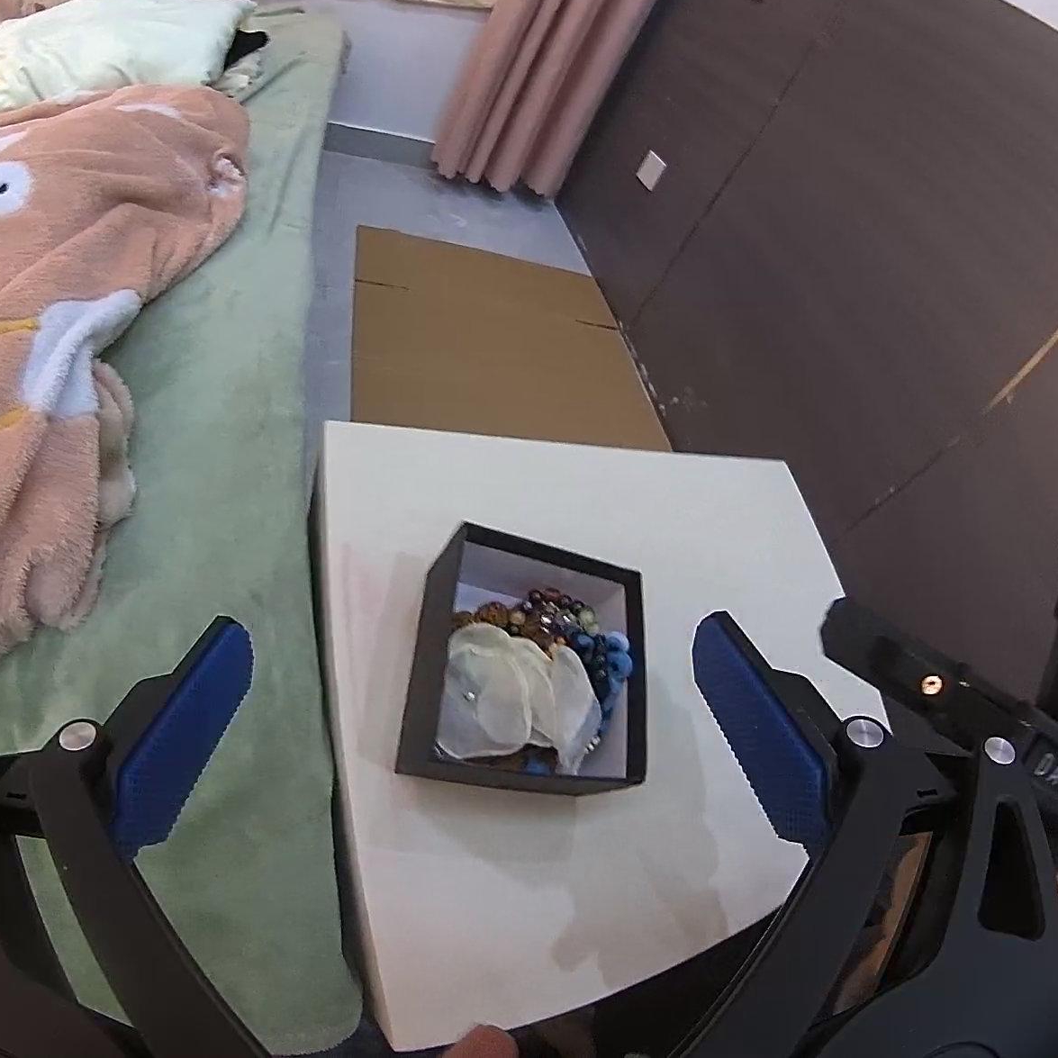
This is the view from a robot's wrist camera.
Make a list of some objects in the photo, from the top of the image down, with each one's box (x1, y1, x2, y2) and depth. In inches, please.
brown cardboard sheet: [352, 227, 671, 451]; 45.1 in
black open box: [396, 523, 647, 795]; 11.1 in

